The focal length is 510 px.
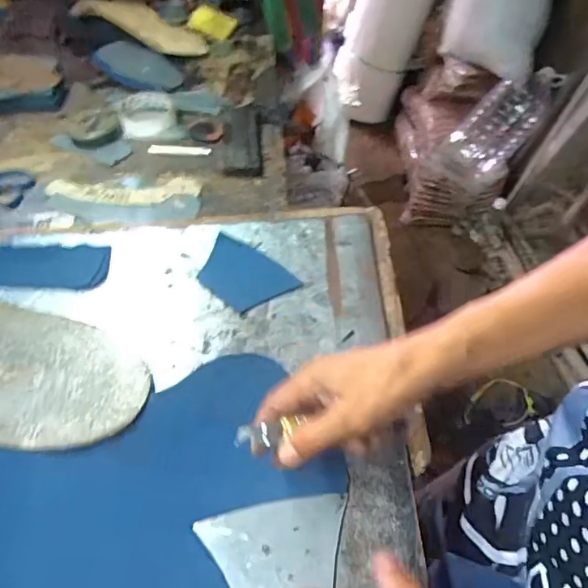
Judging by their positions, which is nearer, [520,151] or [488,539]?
[488,539]

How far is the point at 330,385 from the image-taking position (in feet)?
1.20

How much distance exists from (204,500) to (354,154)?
69.33 inches

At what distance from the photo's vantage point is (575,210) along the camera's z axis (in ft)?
5.60

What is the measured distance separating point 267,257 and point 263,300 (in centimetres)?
5.6

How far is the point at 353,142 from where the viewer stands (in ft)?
6.68

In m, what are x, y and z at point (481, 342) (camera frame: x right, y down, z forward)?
(0.130, 0.033, 0.353)

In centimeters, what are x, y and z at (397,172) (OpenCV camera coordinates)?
(41.6, -48.9, 204.1)

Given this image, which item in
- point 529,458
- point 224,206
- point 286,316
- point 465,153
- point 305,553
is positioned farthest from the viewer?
point 465,153

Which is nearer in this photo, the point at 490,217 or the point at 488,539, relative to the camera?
the point at 488,539

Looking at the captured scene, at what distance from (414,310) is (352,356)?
4.303 ft

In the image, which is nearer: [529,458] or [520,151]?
[529,458]

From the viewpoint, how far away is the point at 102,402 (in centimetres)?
47.1

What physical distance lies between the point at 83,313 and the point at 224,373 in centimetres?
17.6

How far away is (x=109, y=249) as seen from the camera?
1.963ft

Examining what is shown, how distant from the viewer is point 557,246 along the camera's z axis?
1676mm

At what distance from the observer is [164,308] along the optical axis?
0.55 meters

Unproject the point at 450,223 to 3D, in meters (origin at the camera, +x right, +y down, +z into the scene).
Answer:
(0.560, -0.251, 1.813)

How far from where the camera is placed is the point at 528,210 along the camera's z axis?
184.2cm

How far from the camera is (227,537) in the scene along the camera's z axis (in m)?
0.41

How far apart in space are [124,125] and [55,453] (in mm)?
507

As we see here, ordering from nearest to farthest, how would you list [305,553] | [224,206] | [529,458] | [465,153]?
[305,553]
[529,458]
[224,206]
[465,153]

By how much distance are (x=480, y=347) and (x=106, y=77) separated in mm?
829
